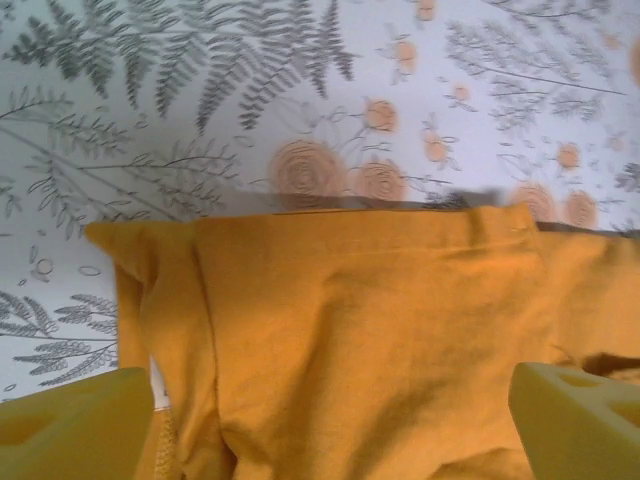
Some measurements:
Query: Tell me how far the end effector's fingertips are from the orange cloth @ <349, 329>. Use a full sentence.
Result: Right now, the orange cloth @ <349, 329> is 84 millimeters from the gripper tips.
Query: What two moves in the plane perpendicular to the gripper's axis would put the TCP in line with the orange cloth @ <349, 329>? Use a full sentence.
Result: To line the gripper up with the orange cloth @ <349, 329> in its own frame, it should move 10 millimeters to the right and 42 millimeters down.
